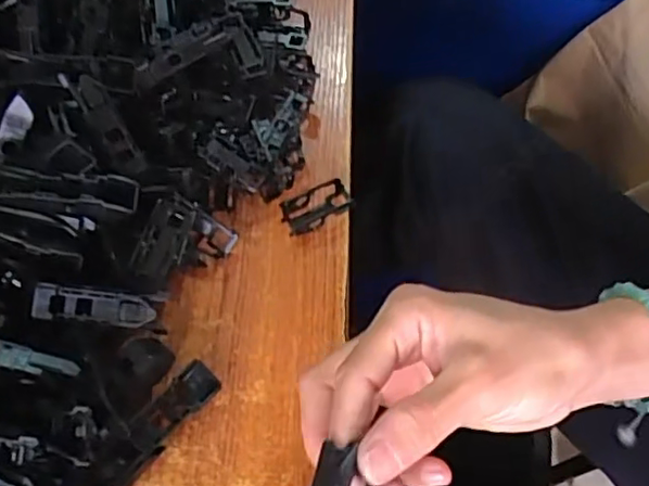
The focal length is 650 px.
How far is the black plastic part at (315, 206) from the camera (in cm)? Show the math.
Edges: (283, 222), (349, 192)
Real size ≈ 4.0 cm
Size in pixels = √((349 − 283)² + (222 − 192)²) = 72 px
Distance = focal length × real size ÷ size in pixels = 650 × 4.0 ÷ 72 = 36.1 cm
